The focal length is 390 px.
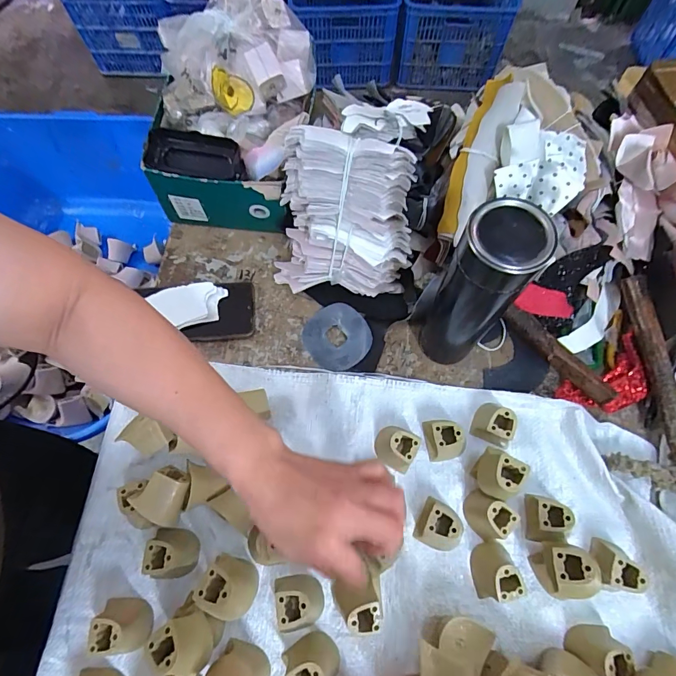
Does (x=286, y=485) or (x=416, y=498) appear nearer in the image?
(x=286, y=485)

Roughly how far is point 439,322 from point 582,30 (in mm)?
2496

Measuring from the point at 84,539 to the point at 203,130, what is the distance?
1.542 ft

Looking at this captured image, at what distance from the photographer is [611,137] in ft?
1.510

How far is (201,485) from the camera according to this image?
15.12 inches

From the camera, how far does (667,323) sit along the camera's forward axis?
45.7 cm

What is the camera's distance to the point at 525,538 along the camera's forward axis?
0.408m

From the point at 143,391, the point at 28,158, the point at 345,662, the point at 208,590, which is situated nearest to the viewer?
the point at 143,391

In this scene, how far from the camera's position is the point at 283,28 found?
48.8cm

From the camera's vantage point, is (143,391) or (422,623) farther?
(422,623)

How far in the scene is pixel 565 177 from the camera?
0.429 m

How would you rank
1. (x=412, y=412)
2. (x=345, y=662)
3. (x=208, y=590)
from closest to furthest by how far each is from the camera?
(x=208, y=590), (x=345, y=662), (x=412, y=412)

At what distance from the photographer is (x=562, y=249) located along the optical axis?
0.456m

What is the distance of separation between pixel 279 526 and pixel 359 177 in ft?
1.070

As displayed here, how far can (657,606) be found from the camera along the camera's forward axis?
37.6cm

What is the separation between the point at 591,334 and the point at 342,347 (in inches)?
11.84

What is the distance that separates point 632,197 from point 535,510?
14.45 inches

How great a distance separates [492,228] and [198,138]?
37.8 centimetres

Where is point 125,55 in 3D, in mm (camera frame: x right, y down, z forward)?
(-845, -1122, 1571)

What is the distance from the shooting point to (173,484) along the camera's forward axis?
36.5 centimetres

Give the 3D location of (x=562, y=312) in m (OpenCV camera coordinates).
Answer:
(0.272, -0.031, 0.479)

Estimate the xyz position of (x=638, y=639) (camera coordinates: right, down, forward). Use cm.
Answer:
(28.4, 28.6, 37.4)

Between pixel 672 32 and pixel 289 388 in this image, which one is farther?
pixel 672 32
